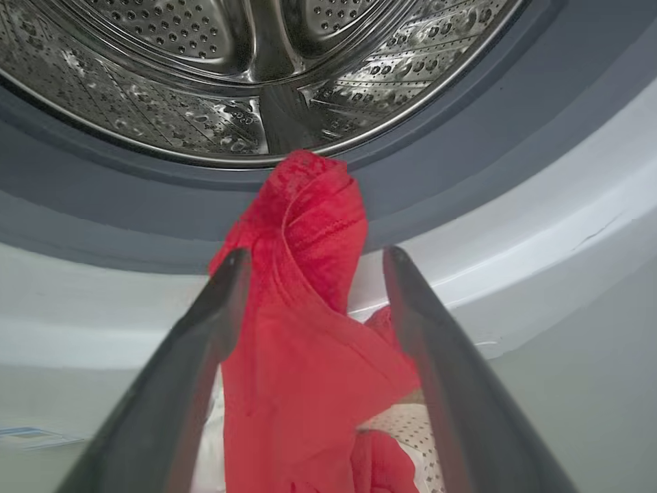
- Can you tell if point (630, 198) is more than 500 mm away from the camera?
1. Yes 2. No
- 2.
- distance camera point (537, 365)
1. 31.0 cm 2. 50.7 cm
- 2.
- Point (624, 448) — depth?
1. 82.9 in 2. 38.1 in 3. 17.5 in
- 3.
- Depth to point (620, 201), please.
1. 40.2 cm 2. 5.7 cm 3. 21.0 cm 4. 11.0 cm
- 3.
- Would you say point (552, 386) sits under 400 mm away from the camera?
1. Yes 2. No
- 2.
